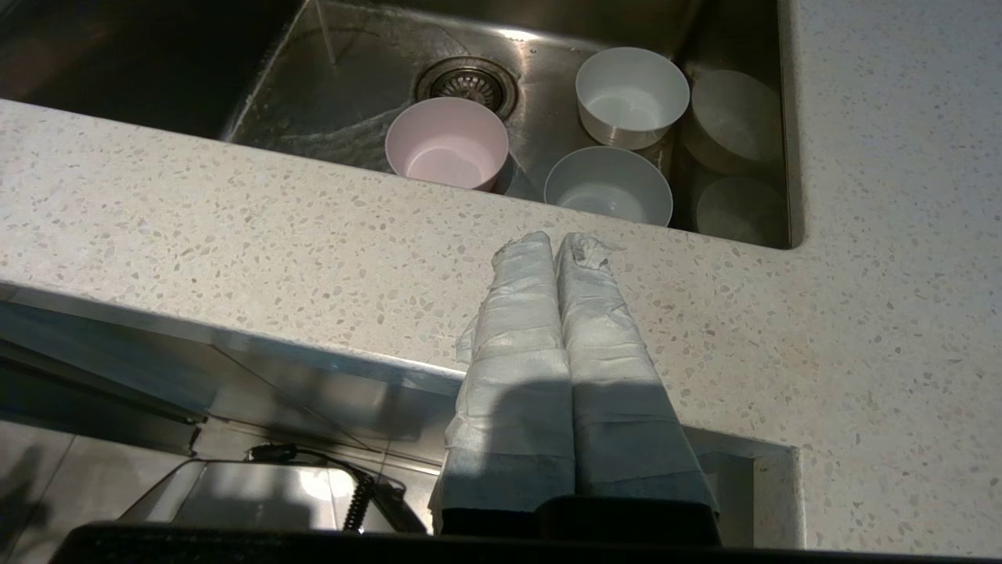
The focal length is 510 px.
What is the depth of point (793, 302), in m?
0.23
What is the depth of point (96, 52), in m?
0.43
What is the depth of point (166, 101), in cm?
50.1
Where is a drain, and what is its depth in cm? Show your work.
Location: (474, 79)
Edge pixels: (423, 73), (516, 94)
Apparent size = √((516 - 423)² + (94 - 73)²) = 95 px
True size ≈ 11.9 cm
Distance from the camera = focal length · true size / apparent size = 510 · 11.9 / 95 = 63.9 cm
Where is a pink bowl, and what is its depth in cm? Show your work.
Location: (447, 135)
Edge pixels: (388, 129), (507, 151)
Apparent size = √((507 - 388)² + (151 - 129)²) = 121 px
True size ≈ 13.4 cm
Distance from the camera = focal length · true size / apparent size = 510 · 13.4 / 121 = 56.5 cm
